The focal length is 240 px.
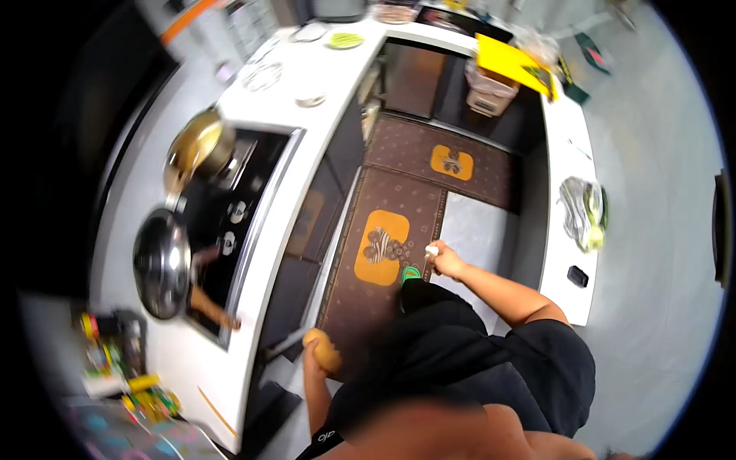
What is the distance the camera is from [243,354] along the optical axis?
23.14 inches

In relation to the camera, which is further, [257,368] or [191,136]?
[257,368]

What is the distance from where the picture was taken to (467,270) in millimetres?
449

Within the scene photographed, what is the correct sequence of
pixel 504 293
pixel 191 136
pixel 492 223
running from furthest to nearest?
pixel 492 223 → pixel 191 136 → pixel 504 293

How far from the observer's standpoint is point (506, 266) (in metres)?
1.243

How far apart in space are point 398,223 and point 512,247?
0.748 metres

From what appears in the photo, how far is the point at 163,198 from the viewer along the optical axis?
0.680m

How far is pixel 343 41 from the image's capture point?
802 mm

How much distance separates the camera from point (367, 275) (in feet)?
4.368

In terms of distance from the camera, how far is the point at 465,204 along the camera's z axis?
141.7cm

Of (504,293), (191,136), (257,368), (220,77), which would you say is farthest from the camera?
(220,77)

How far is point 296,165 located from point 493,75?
103.7cm

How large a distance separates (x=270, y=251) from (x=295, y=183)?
22.3 cm

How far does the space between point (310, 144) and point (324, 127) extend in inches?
2.97

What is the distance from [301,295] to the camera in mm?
1319

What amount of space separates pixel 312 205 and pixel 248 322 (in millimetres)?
953

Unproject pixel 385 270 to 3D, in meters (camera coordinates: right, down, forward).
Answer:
(0.089, 0.232, 1.334)

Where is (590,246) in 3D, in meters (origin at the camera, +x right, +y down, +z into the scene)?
(0.750, 0.059, 0.538)

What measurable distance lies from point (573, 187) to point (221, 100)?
1.436 m

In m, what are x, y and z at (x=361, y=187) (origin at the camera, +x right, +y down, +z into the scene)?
(-0.053, -0.260, 1.462)

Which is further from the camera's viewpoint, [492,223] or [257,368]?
[492,223]

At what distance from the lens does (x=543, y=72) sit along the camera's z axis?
76.3cm
